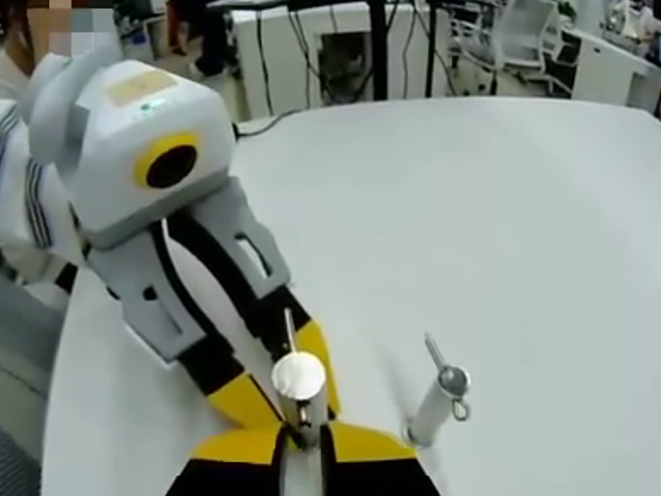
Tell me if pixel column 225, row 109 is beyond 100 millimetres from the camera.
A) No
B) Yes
B

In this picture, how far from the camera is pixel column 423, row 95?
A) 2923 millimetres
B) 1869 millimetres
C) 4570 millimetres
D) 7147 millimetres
B

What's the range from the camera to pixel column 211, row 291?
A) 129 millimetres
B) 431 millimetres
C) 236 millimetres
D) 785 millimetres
C

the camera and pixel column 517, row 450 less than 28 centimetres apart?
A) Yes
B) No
A

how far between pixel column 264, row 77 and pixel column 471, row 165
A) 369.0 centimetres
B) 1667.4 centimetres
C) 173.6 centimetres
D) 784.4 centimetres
C

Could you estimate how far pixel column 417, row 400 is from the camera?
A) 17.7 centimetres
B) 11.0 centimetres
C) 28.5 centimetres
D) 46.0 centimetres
A

